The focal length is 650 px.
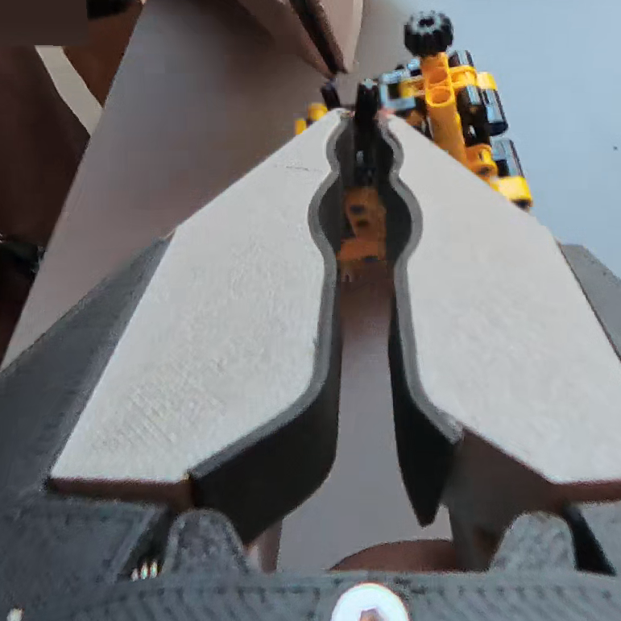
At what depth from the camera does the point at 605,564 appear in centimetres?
6.2

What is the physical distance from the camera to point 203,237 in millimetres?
98

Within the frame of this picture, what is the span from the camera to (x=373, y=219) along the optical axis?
0.188 meters

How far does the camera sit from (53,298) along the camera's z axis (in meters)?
0.248

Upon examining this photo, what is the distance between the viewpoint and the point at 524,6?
25.9cm

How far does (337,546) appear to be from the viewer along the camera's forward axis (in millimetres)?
177

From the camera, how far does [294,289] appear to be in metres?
0.089
